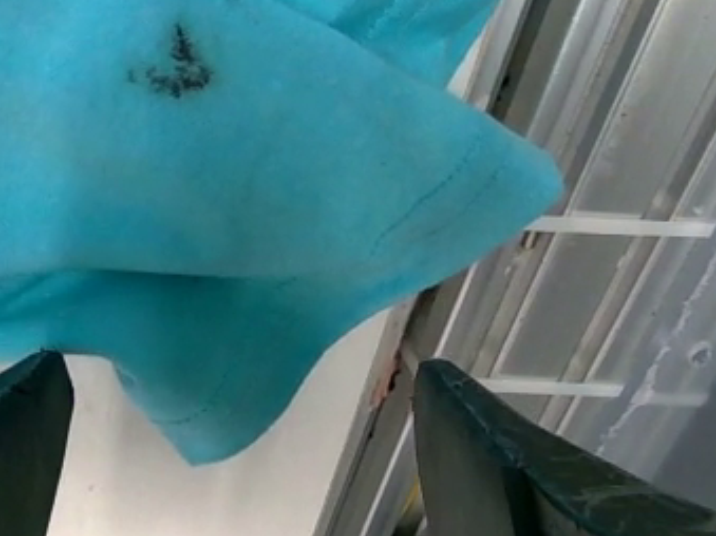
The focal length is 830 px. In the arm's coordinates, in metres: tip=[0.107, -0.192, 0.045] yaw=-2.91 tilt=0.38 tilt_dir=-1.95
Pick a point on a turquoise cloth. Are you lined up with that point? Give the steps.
Turquoise cloth: at (3, 64)
Where the gripper would land: (219, 316)
Error right in the image ≈ -0.032 m
Error up in the image ≈ 0.054 m
Image right, in the arm's axes = (cos(yaw), sin(yaw)) = (cos(-2.91), sin(-2.91)) = (-0.973, -0.230)
Image up, in the arm's axes = (-sin(yaw), cos(yaw)) = (0.230, -0.973)
Move = error right · image right + error up · image up = -0.032 · (-0.973, -0.230) + 0.054 · (0.230, -0.973) = (0.044, -0.045) m
Target = tip + move = (0.107, -0.192) + (0.044, -0.045) = (0.151, -0.237) m
Distance to move = √(0.044² + (-0.045)²) = 0.063 m
Lined up (within 0.02 m)? 0.063 ≥ 0.02, so no
